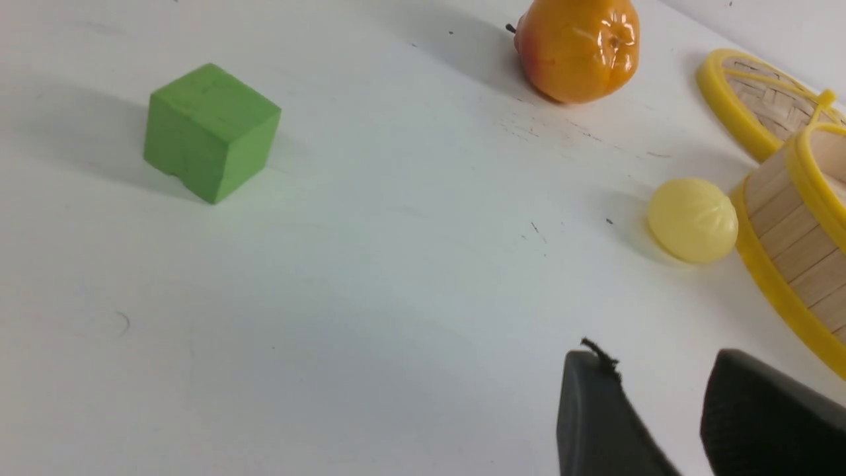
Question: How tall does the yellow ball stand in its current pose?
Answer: 0.039 metres

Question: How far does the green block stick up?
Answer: 0.035 metres

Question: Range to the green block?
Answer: 0.214 metres

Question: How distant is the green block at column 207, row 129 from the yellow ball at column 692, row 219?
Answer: 0.266 metres

